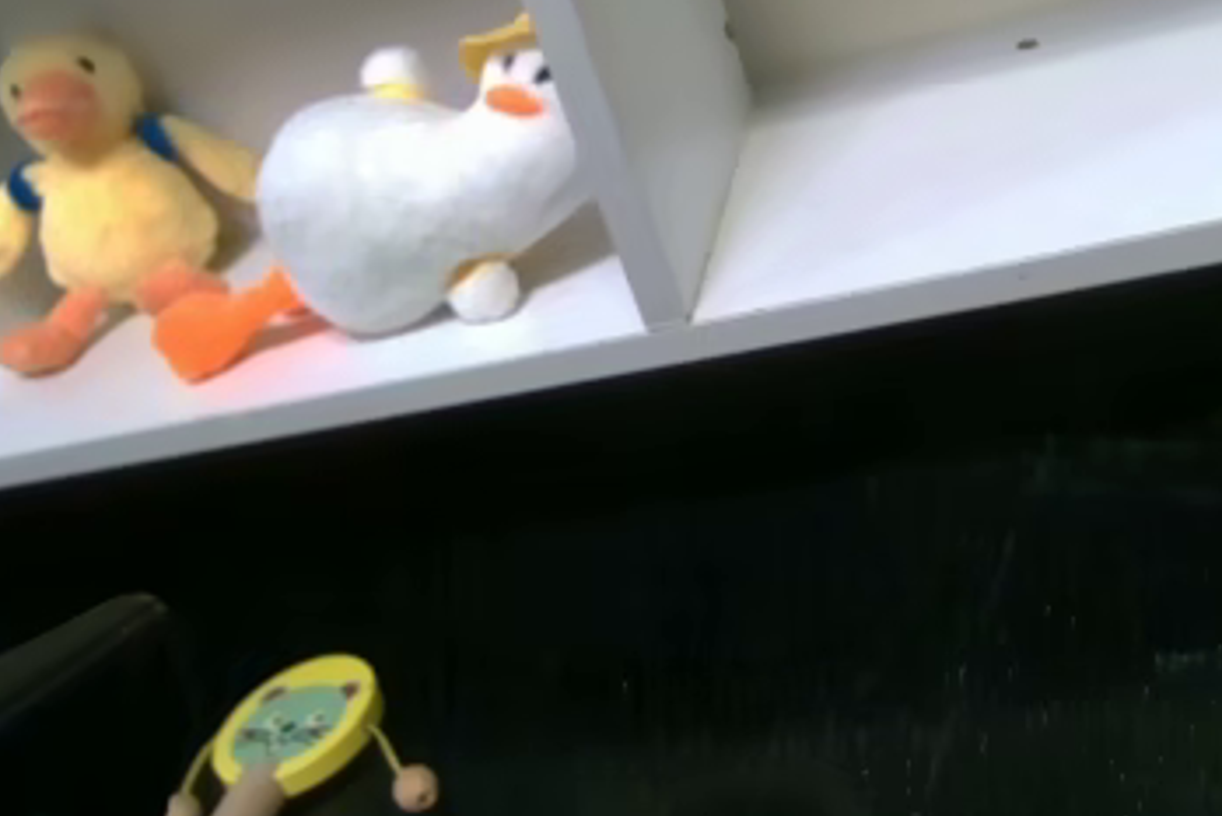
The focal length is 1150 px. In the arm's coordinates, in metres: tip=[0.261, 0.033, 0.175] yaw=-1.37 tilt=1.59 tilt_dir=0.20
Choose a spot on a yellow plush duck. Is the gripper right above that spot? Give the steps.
Yellow plush duck: at (113, 201)
Spot straight below the gripper: below the image
Error right in the image ≈ -0.268 m
Error up in the image ≈ 0.330 m
Image right, in the arm's axes = (cos(yaw), sin(yaw)) = (cos(-1.37), sin(-1.37)) = (0.199, -0.980)
Image up, in the arm's axes = (-sin(yaw), cos(yaw)) = (0.980, 0.199)
Move = error right × image right + error up × image up = -0.268 × (0.199, -0.980) + 0.330 × (0.980, 0.199) = (0.270, 0.328) m
Goal = tip + move = (0.261, 0.033) + (0.270, 0.328) = (0.531, 0.361) m
Length of the move = √(0.270² + 0.328²) = 0.425 m
Lined up (within 0.02 m)? 0.425 ≥ 0.02, so no
